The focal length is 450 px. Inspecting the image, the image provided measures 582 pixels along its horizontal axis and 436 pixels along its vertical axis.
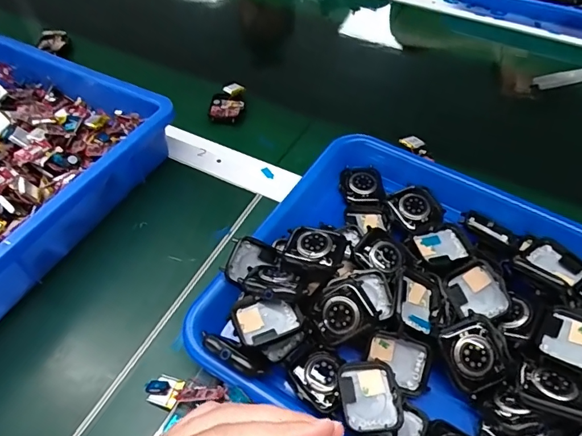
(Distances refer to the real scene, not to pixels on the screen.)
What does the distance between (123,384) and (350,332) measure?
0.530ft

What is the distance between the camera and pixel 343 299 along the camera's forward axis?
29.7cm

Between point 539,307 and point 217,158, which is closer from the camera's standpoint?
point 539,307

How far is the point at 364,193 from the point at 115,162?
208 millimetres

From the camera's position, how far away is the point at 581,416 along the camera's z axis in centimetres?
26.0

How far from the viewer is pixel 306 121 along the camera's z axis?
0.49 meters

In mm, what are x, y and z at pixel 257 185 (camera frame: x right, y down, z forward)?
(-31, -30, 421)

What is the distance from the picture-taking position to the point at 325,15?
80.4 cm

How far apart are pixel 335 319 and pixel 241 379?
0.230ft

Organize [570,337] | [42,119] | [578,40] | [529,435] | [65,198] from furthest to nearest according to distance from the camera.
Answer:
1. [578,40]
2. [42,119]
3. [65,198]
4. [570,337]
5. [529,435]

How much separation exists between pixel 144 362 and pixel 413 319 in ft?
0.63

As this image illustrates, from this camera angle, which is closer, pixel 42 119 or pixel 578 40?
pixel 42 119

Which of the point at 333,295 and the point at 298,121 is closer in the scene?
the point at 333,295

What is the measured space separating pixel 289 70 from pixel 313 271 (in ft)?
4.22

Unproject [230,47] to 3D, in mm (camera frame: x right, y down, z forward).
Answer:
(-185, -525, 1384)

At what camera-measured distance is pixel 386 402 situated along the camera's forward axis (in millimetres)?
281

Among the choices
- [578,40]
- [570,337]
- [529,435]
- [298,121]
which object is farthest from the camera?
[578,40]

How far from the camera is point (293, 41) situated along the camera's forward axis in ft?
4.85

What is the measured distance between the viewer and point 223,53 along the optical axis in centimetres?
139.2

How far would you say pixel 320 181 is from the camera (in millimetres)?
388

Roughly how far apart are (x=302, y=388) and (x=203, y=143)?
0.27 m

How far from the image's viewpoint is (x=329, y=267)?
31.0cm

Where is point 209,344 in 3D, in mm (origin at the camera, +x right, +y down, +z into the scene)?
(-50, 77, 277)
